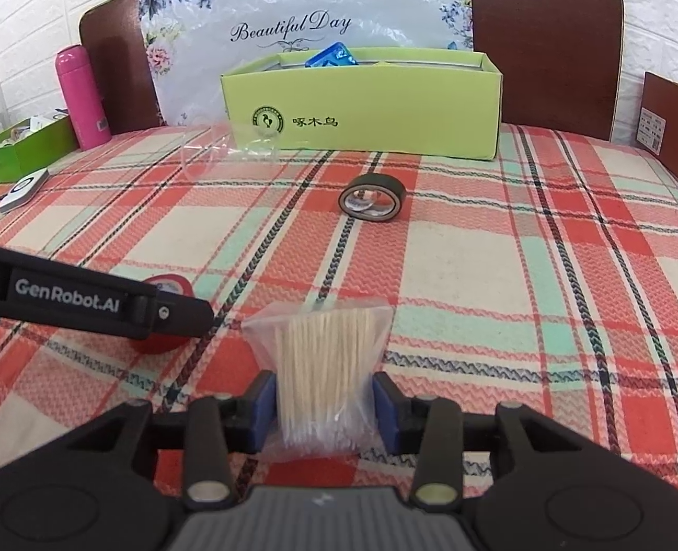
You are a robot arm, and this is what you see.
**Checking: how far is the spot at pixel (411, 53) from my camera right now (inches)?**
About 16.7 in.

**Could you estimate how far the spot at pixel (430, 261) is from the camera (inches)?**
The spot at pixel (430, 261) sits about 9.3 in away.

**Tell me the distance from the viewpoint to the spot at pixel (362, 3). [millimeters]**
403 mm or so.

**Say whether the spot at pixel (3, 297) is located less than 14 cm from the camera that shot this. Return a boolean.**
true

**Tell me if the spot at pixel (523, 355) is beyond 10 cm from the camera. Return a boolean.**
true

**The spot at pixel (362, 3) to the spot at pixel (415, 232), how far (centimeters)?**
Somewhere around 34.6 cm.

